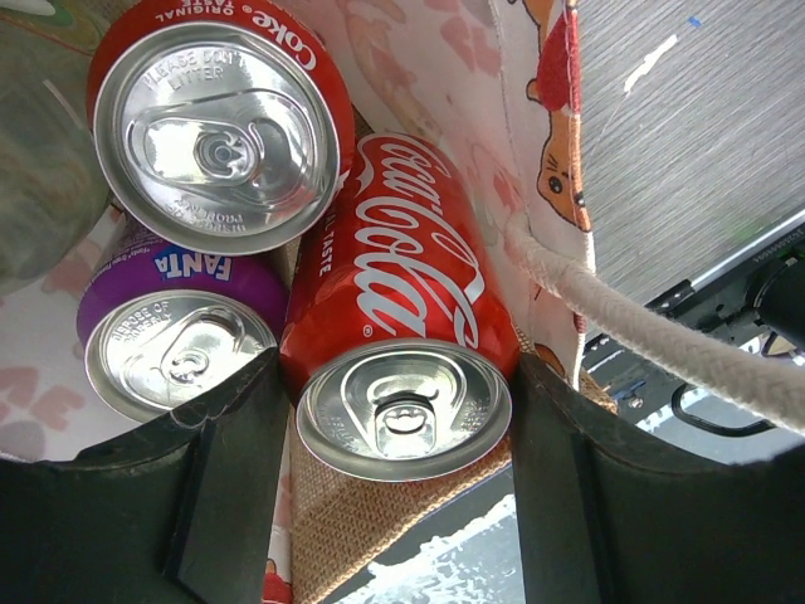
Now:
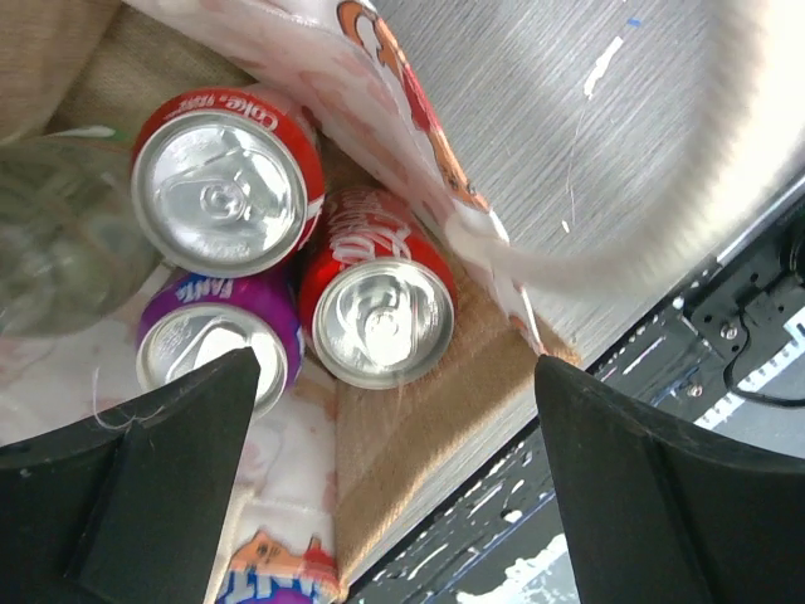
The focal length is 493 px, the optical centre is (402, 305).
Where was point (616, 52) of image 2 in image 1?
[668, 51]
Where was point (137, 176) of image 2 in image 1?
[103, 97]
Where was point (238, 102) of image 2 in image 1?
[268, 19]
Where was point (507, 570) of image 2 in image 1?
[422, 545]
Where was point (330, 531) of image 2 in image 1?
[285, 551]
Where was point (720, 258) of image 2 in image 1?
[693, 283]
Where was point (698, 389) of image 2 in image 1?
[640, 401]
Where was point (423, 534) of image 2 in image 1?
hidden
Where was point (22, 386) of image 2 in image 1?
out of view
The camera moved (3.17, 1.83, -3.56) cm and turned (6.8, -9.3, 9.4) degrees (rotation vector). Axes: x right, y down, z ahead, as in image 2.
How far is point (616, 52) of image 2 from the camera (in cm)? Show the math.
In image 1: (668, 51)
Lens distortion: small
With the camera's turn undone = (668, 51) rotated by (-6.8, 9.3, -9.4) degrees = (717, 53)
Disparity in x = 717 - 616 = 101 px
Pixels from centre = 717 - 402 = 315 px
Depth = (focal length · move right - pixels from centre · move ahead) / disparity = (493 · 3.17 - 315 · (-3.56)) / 101 = (1562.81 - (-1121.4)) / 101 = 2684.21 / 101 = 26.6 cm
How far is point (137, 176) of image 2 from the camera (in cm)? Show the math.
In image 1: (103, 97)
Lens distortion: small
With the camera's turn undone = (103, 97) rotated by (-6.8, 9.3, -9.4) degrees = (190, 215)
Disparity in x = 190 - 137 = 53 px
Pixels from centre = 190 - 402 = -212 px
Depth = (focal length · move right - pixels from centre · move ahead) / disparity = (493 · 3.17 - (-212) · (-3.56)) / 53 = (1562.81 - 754.72) / 53 = 808.09 / 53 = 15.2 cm
